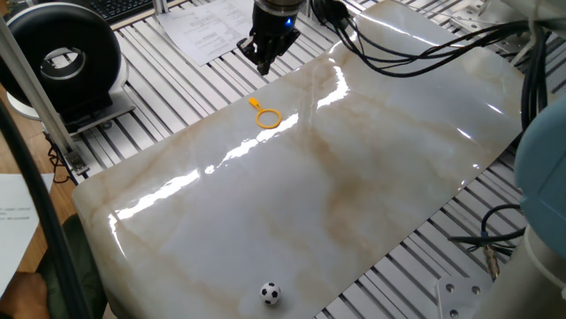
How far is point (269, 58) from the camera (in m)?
0.773
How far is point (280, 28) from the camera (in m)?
0.675
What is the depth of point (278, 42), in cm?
73.5
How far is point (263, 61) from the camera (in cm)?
76.4
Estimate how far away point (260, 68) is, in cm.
78.8
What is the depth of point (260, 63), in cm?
77.4
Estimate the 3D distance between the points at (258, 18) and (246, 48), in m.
0.059
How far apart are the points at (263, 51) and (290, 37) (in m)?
0.060
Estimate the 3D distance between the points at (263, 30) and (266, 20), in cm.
2.1
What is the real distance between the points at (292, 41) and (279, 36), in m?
0.046
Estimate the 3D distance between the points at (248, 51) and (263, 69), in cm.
7.8
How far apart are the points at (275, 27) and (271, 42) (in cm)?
4.8
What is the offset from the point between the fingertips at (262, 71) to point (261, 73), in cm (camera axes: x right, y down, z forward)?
-0.1, 0.5, -0.8
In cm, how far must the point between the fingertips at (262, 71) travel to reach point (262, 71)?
1.4
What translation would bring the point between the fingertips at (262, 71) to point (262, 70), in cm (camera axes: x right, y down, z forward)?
0.1, 0.1, -1.5
